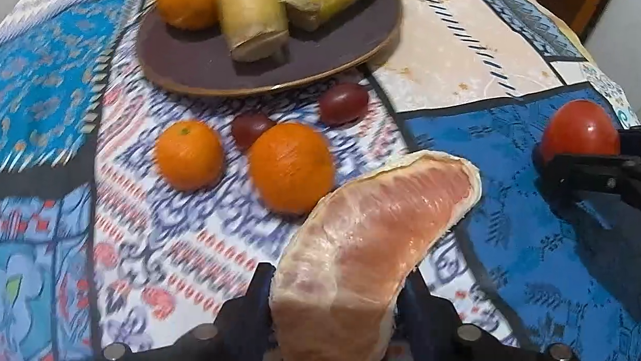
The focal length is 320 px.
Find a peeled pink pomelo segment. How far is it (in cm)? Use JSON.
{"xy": [342, 271], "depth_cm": 10.2}
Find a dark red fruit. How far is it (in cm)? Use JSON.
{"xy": [247, 125], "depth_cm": 14.5}
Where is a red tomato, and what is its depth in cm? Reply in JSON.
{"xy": [579, 127], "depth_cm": 12.9}
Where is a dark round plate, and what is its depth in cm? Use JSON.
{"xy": [183, 62], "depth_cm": 17.3}
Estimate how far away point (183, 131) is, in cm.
12.7
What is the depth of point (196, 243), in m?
0.13
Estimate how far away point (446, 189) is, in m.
0.12
